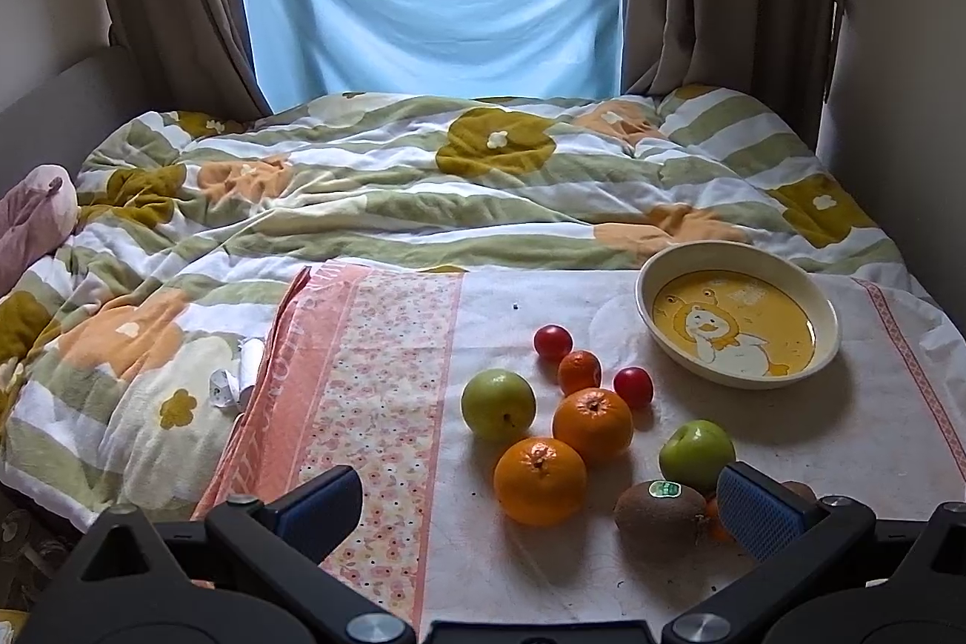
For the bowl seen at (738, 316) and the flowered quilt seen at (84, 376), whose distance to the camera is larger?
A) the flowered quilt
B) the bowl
A
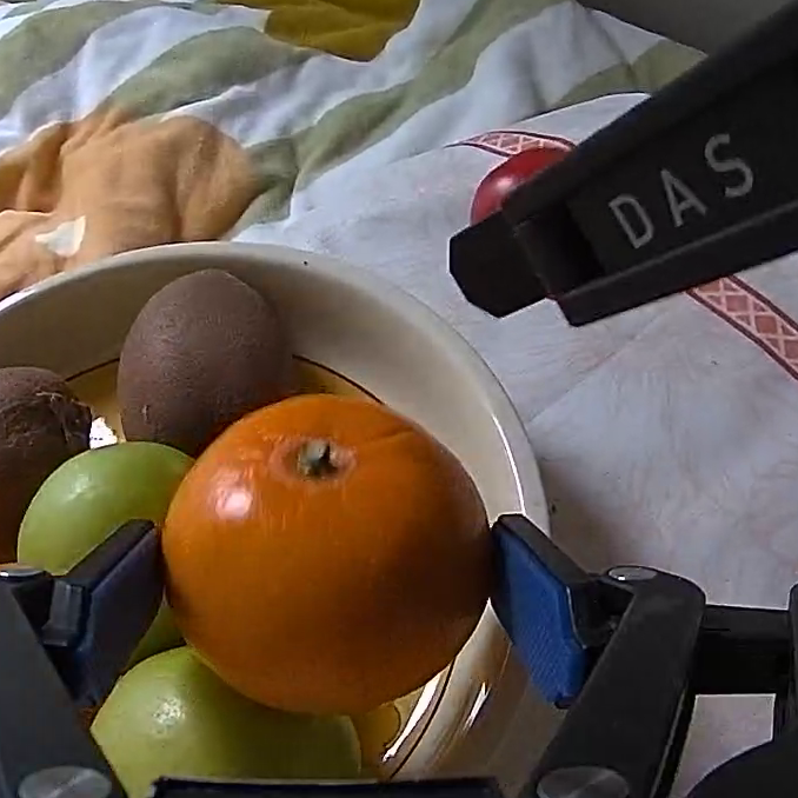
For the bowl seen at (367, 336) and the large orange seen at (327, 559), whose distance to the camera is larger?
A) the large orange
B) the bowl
B
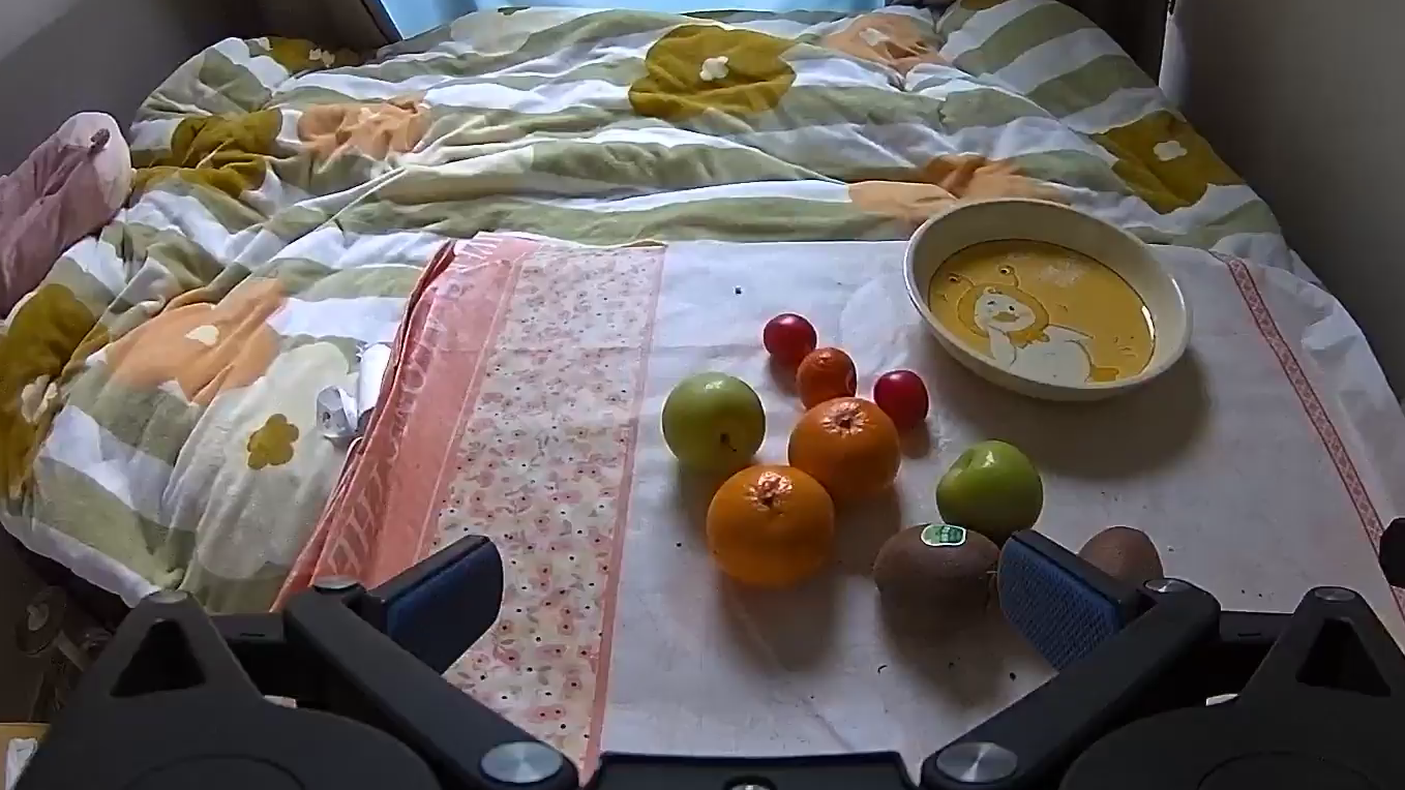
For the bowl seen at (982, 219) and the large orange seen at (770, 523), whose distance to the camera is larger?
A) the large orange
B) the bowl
B
